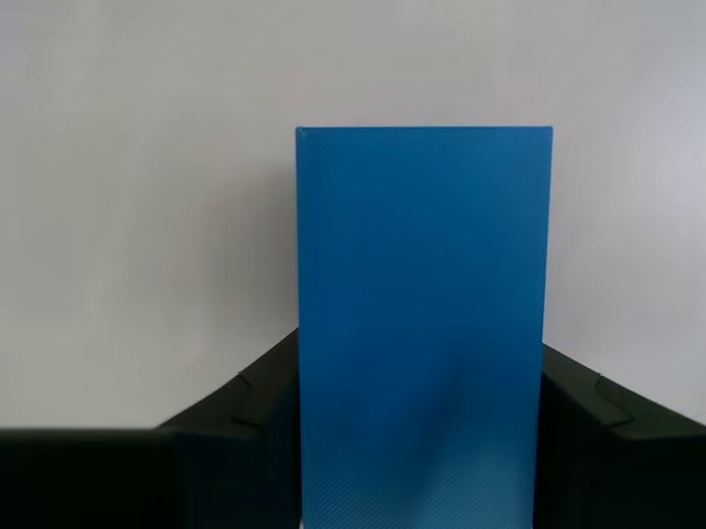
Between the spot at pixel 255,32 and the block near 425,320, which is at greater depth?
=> The spot at pixel 255,32.
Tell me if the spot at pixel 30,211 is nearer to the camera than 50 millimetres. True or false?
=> False.
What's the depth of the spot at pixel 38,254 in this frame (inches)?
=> 4.7 inches.
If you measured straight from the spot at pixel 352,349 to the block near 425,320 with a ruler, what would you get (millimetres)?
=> 13 millimetres.
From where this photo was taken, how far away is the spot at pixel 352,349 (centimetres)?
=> 7.3 centimetres.
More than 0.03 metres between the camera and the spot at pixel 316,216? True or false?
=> True.
